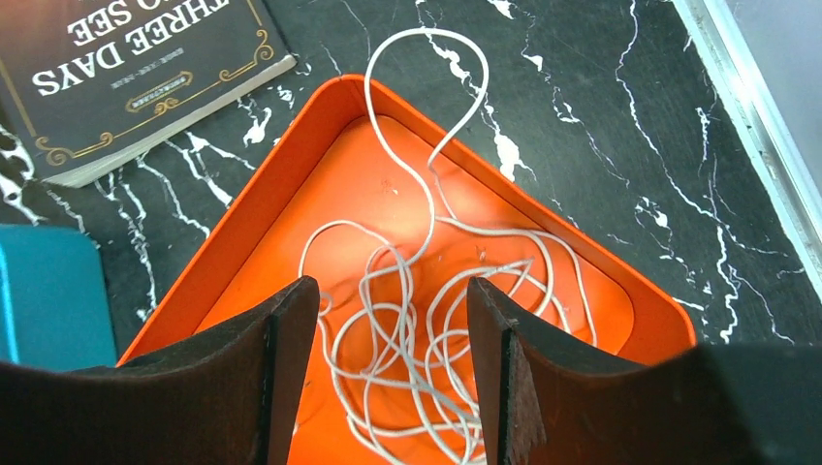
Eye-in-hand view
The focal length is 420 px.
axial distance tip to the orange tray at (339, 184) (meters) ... 0.083
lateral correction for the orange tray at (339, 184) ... left
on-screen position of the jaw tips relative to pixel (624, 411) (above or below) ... above
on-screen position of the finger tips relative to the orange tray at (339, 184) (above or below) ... below
